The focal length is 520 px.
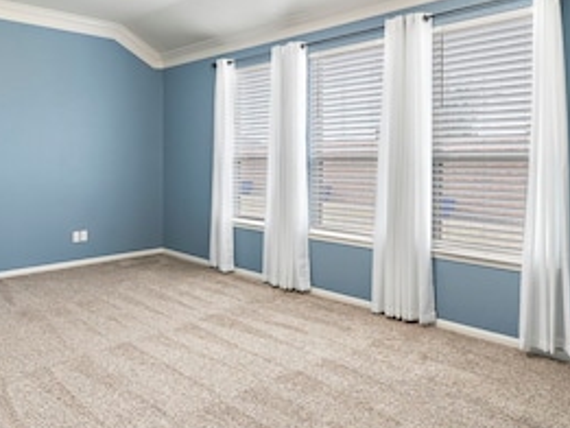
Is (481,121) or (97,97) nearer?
(481,121)

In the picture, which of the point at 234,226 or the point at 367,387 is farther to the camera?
the point at 234,226

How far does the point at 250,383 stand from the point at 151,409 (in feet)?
1.96

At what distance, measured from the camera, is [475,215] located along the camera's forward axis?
3.92 meters

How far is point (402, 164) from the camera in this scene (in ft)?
13.7

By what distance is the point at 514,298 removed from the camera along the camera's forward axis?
147 inches

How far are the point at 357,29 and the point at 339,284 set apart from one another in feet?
7.47

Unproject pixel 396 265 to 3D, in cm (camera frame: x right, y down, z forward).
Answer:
(84, 37, 424)

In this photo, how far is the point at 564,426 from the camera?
8.95 feet

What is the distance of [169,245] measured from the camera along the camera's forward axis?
21.6 ft

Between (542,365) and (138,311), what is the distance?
290 centimetres

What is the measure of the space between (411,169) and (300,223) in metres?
1.28

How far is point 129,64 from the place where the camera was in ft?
19.7

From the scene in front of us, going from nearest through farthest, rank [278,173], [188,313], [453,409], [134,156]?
[453,409], [188,313], [278,173], [134,156]

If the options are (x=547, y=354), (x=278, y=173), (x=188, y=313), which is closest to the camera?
(x=547, y=354)

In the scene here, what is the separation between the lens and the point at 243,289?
5065 millimetres

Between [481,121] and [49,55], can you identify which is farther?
[49,55]

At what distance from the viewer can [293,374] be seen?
3.20 metres

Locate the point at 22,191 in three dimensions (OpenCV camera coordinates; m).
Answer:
(-2.79, -0.26, 5.19)

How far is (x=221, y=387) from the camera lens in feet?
9.79

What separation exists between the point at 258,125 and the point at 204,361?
2915 millimetres

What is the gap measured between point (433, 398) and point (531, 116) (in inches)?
73.6

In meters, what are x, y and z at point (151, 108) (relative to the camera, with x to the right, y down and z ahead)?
(-1.74, -1.38, 6.34)
